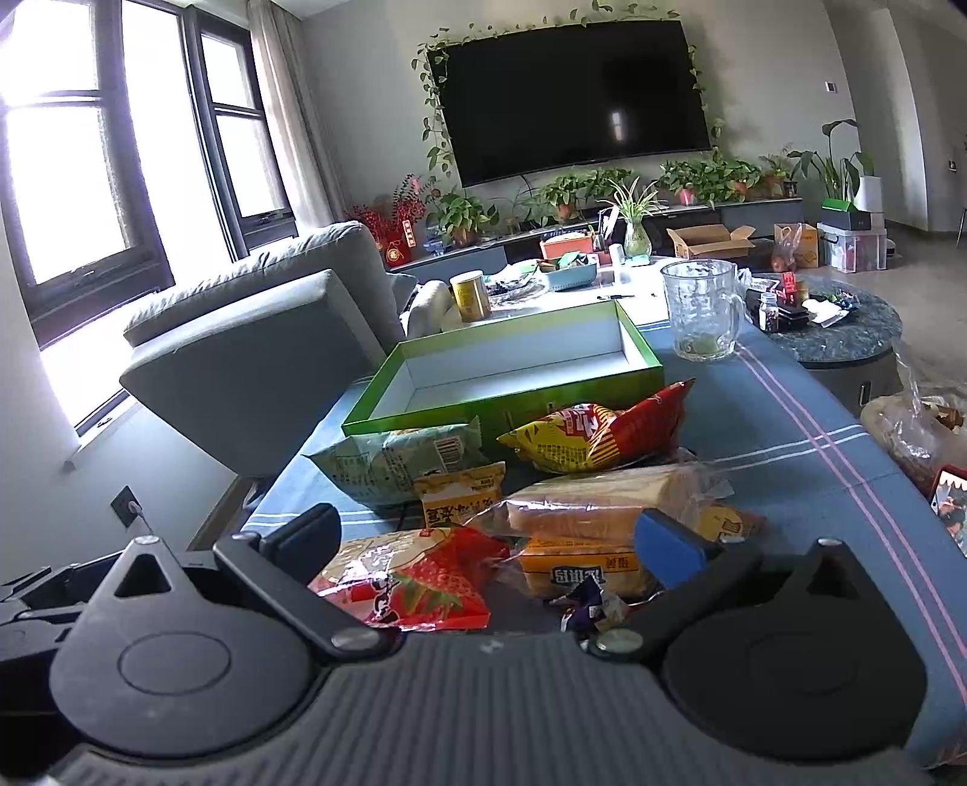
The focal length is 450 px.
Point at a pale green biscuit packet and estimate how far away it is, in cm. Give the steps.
Position in the image: (374, 468)
Edges: (327, 477), (482, 454)
Size in the image = sqrt((482 - 327)**2 + (477 - 454)**2) = 157 px
Real size ~ 11.7 cm
Depth = focal length * real size / size in the image = 450 * 11.7 / 157 = 33.5 cm
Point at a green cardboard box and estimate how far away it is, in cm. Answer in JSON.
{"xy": [508, 372], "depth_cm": 54.3}
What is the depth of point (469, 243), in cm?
246.5
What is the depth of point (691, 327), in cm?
43.6
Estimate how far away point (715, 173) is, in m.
2.185
